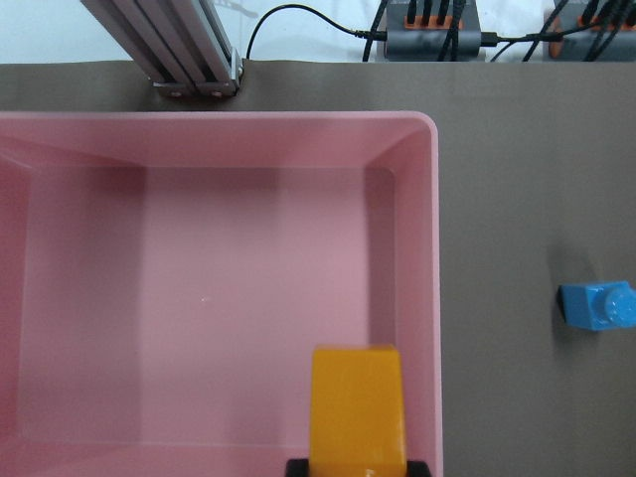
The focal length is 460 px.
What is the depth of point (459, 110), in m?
0.341
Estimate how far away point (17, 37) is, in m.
0.469
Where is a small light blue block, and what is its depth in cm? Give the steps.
Pixel: (603, 305)
Opposite edges: (597, 282), (599, 330)
Size in the image = √((599 − 597)² + (330 − 282)²) = 48 px
True size ≈ 3.2 cm
Depth = focal length × true size / size in the image = 460 × 3.2 / 48 = 30.7 cm
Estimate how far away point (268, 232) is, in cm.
33.3
